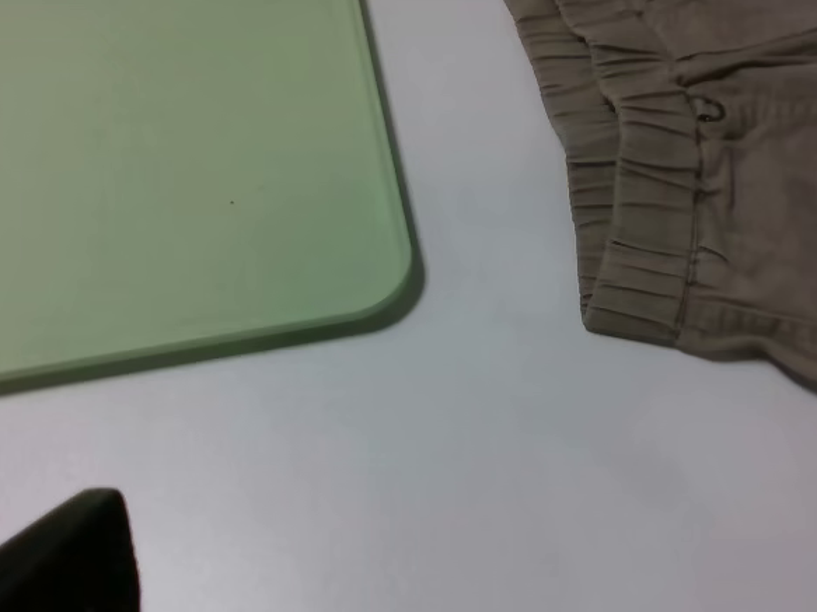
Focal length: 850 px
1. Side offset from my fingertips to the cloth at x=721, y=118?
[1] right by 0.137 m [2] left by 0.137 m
[1]
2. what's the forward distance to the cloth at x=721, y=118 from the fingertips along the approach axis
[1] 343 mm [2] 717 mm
[1]
